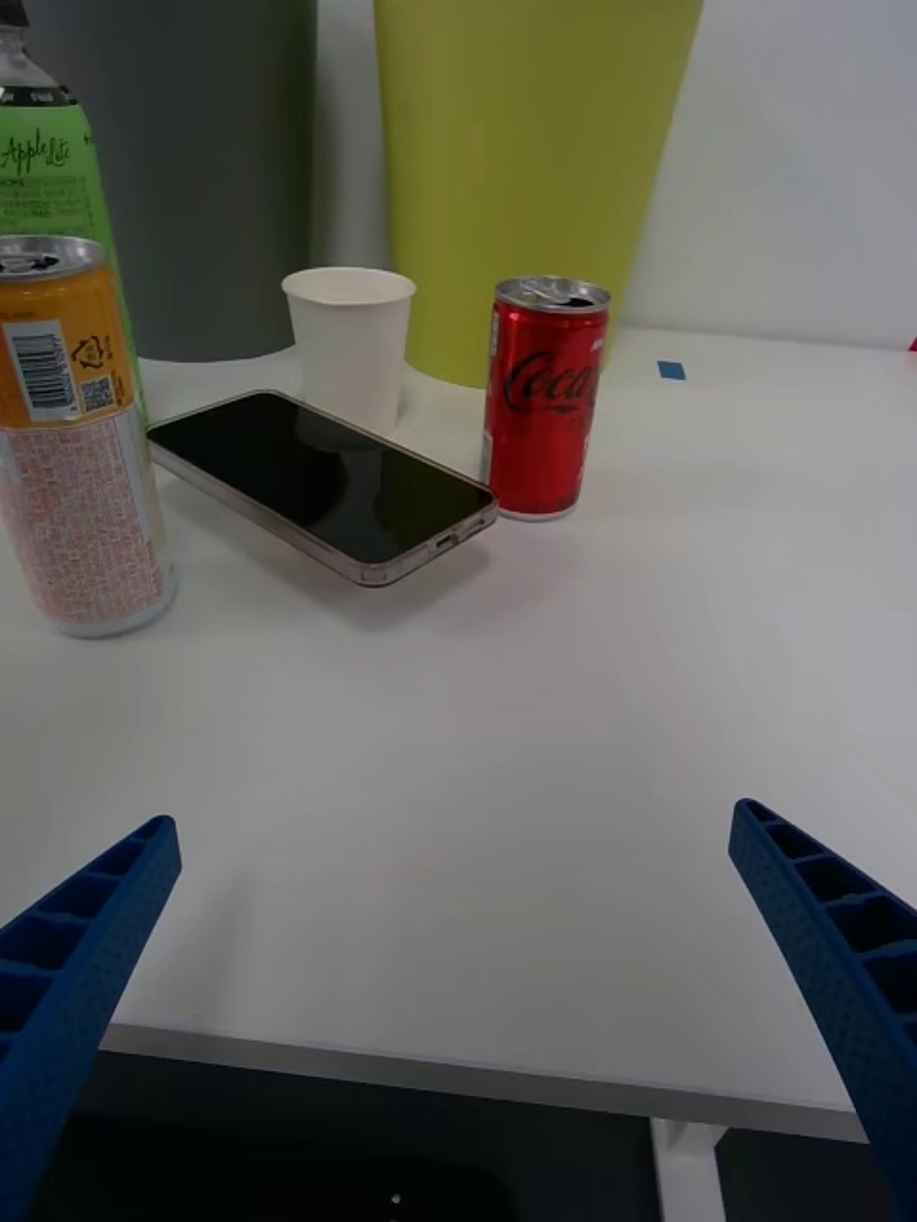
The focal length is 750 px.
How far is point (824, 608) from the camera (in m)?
0.333
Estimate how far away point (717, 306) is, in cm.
63.9
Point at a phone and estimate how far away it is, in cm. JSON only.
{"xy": [316, 482], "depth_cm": 31.8}
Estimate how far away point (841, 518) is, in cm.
39.9
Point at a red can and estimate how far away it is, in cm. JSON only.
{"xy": [547, 398], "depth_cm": 33.3}
